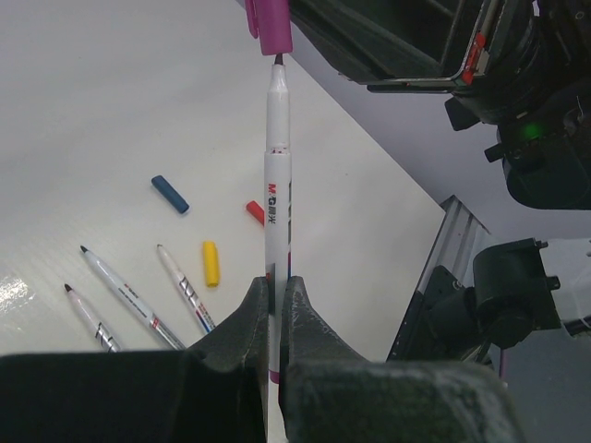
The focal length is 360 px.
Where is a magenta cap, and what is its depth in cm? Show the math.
Location: (268, 16)
Edges: (249, 28), (289, 24)
Size in pixels = √((289 - 249)² + (28 - 24)²) = 40 px
Real size ≈ 1.4 cm
Distance = focal length × real size / size in pixels = 360 × 1.4 / 40 = 12.6 cm
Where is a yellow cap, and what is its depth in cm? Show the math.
Location: (210, 251)
Edges: (209, 240), (213, 286)
Size in pixels = √((213 - 209)² + (286 - 240)²) = 46 px
Real size ≈ 4.3 cm
Distance = focal length × real size / size in pixels = 360 × 4.3 / 46 = 33.7 cm
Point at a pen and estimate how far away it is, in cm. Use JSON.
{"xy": [142, 311], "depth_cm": 27.1}
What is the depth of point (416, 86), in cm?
16.4
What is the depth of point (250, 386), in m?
0.057
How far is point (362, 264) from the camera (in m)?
0.441
